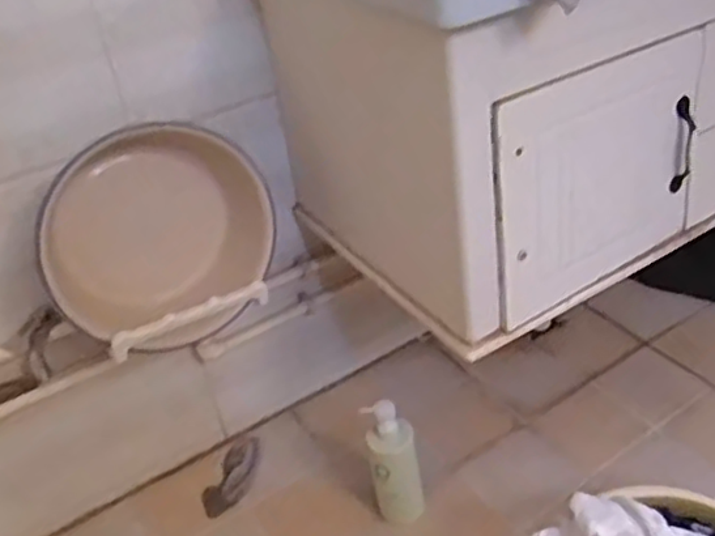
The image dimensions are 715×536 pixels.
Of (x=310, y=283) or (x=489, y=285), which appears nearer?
(x=489, y=285)

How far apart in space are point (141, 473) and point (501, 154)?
2.807 feet

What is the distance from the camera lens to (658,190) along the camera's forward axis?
102.6 cm

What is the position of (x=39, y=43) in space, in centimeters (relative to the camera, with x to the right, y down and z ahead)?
(-38.0, -27.3, 97.6)

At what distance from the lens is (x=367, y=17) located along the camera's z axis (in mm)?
854

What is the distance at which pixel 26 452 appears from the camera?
4.094 ft

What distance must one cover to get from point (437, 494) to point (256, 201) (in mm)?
514

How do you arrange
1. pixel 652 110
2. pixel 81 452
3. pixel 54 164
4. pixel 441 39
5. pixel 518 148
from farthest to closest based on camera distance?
pixel 81 452
pixel 54 164
pixel 652 110
pixel 518 148
pixel 441 39

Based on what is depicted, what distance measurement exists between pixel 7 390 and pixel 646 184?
90.6 cm

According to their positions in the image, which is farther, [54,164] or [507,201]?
[54,164]

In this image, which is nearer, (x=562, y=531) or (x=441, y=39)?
(x=441, y=39)

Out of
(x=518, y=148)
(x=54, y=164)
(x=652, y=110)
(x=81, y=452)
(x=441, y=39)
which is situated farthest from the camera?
(x=81, y=452)

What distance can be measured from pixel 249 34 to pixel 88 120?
0.822 ft

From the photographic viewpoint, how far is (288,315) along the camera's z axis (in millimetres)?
1364

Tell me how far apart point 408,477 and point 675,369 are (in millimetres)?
560

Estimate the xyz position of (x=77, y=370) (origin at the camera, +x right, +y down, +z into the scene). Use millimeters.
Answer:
(-388, 141, 1164)

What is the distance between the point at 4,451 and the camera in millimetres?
1227

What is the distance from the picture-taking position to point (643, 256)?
3.463 ft

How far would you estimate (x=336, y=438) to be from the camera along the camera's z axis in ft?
4.584

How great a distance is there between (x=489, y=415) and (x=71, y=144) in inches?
32.46

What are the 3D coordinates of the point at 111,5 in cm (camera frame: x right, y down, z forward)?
(-30.7, -33.3, 100.8)

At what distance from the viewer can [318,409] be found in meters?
1.433

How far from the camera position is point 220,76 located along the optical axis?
1130mm
